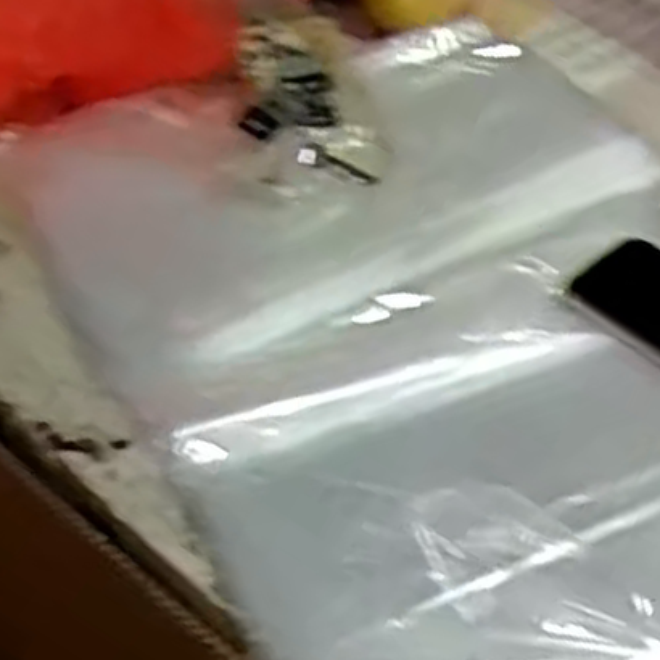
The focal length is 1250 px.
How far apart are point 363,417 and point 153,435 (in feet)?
0.39

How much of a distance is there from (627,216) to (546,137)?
7.8 centimetres

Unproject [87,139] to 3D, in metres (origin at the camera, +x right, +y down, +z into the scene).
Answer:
(-0.159, -0.125, 0.814)

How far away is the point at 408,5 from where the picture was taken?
96.4 centimetres

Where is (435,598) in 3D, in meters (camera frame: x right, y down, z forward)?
(0.052, 0.131, 0.617)

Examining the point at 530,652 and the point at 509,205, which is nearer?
the point at 530,652

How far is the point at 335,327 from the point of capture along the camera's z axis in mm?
778

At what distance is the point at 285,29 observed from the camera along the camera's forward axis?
0.89 m

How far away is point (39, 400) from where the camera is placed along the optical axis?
74.4 cm

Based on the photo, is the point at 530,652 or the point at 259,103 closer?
the point at 530,652

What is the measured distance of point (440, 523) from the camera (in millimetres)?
630

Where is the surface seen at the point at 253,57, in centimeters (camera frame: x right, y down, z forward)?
(-5.3, -19.0, 86.2)

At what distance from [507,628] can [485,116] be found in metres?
0.38

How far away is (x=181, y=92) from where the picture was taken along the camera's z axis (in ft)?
2.93

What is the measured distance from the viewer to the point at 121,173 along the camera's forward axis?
79.1cm

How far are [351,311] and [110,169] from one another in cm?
17.9

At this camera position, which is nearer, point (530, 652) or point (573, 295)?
point (530, 652)

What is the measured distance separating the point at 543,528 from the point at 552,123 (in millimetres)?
331

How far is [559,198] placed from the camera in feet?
2.75

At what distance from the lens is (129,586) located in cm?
65.4

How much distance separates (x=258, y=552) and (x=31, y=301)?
235mm
